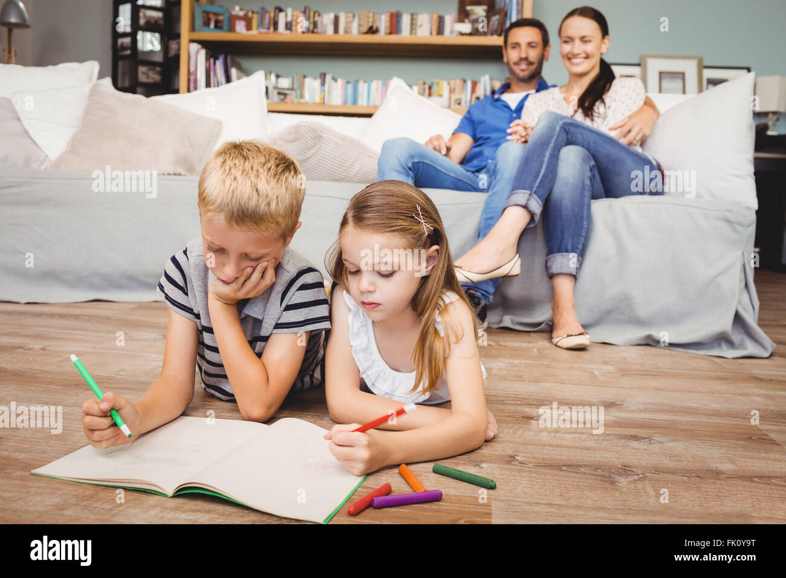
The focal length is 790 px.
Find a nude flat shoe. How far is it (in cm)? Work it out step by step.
Pixel: (494, 274)
Edge pixels: (457, 277), (520, 266)
Apparent size = sqrt((520 - 457)^2 + (277 - 266)^2) = 64 px
True size ≈ 21.3 cm
Depth = focal length * true size / apparent size = 790 * 21.3 / 64 = 262.9 cm
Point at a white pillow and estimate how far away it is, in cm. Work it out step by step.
Pixel: (710, 143)
Edge pixels: (702, 196), (719, 85)
Apparent size = sqrt((719 - 702)^2 + (196 - 85)^2) = 112 px
True size ≈ 42.4 cm
Depth = focal length * true size / apparent size = 790 * 42.4 / 112 = 299.1 cm
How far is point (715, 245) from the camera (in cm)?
275.8
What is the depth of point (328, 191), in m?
3.042
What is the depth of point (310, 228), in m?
3.040
